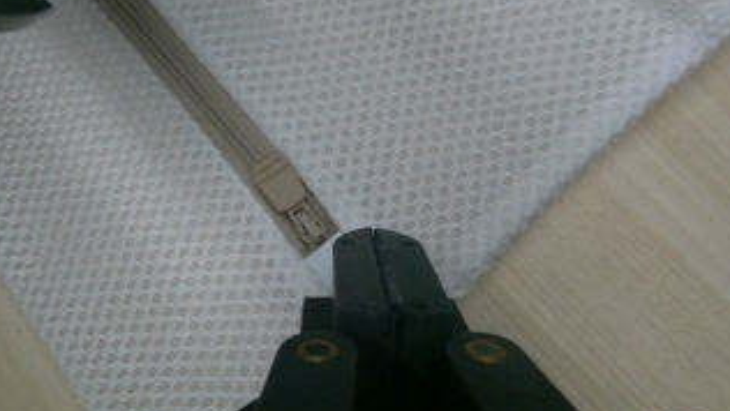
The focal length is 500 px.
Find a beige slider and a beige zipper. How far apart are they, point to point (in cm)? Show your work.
Beige slider: pixel (287, 199), depth ~ 14.2 cm
Beige zipper: pixel (188, 91), depth ~ 15.1 cm
Difference in the image plane ~ 4.5 cm
Depth difference = 15.1 - 14.2 = 0.9 cm
Distance = sqrt(difference in the image plane**2 + depth difference**2) = sqrt(4.5**2 + 0.9**2) = 4.6 cm
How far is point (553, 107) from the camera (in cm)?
13.8
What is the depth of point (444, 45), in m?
0.144
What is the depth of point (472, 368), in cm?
6.1
